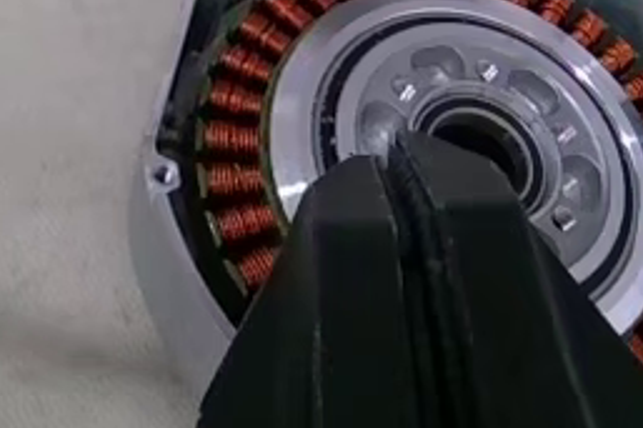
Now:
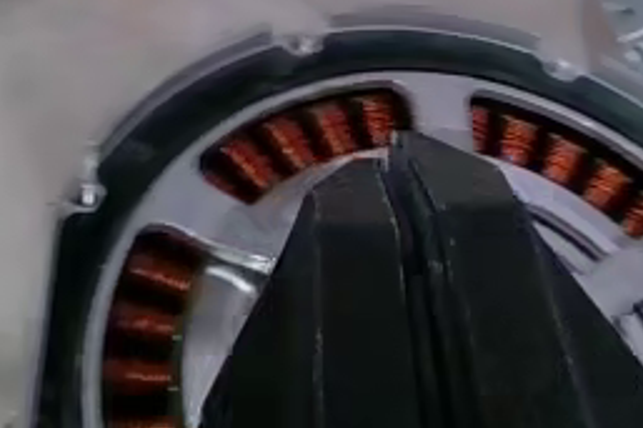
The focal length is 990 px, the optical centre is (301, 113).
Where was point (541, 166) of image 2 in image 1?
[570, 29]
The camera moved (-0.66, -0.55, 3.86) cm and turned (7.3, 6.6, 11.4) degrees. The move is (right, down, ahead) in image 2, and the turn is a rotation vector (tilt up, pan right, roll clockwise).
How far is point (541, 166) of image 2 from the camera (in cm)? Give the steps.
In image 1: (570, 29)
Lens distortion: small
Corrected for the turn = (570, 29) rotated by (-7.3, -6.6, -11.4) degrees = (441, 116)
Parallax in x = 441 - 541 = -100 px
Pixels from centre = 441 - 301 = 140 px
Depth = (focal length * move right - pixels from centre * move ahead) / parallax = (990 * (-0.66) - 140 * 3.86) / (-100) = (-653.4 - 540.4) / (-100) = -1193.8 / (-100) = 11.9 cm
